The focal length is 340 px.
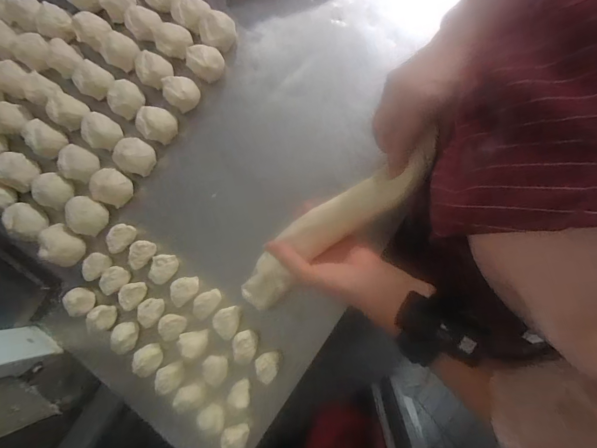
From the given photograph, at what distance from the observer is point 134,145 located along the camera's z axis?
47.7 centimetres

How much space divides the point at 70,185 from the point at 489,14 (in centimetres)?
54.4

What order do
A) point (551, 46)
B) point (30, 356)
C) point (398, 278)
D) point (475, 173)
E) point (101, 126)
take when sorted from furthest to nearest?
point (101, 126) → point (30, 356) → point (398, 278) → point (551, 46) → point (475, 173)

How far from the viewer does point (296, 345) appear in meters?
0.442

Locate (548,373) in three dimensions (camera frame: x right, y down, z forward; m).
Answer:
(0.166, 0.099, 0.227)

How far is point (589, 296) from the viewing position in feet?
0.493

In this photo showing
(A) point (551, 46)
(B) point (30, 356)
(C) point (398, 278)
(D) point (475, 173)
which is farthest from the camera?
(B) point (30, 356)

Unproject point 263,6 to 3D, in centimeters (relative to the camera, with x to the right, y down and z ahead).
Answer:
(-5.5, -34.3, 53.9)

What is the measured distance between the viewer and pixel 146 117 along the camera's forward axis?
47.5cm

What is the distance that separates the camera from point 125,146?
47.2 centimetres

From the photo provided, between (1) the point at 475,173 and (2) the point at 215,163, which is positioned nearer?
(1) the point at 475,173

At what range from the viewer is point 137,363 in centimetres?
42.5

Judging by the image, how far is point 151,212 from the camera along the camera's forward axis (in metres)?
0.498

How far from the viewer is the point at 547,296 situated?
6.63 inches

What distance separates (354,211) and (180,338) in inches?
10.40

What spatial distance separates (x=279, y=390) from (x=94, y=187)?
366 mm

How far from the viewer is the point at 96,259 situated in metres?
0.460

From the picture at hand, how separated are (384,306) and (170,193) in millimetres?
338

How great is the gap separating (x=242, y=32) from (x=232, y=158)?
0.667 ft

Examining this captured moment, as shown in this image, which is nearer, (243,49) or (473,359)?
(473,359)

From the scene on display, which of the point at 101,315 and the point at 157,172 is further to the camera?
the point at 157,172

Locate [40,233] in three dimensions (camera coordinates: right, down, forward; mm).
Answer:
(-346, 13, 467)

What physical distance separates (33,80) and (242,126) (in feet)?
1.043
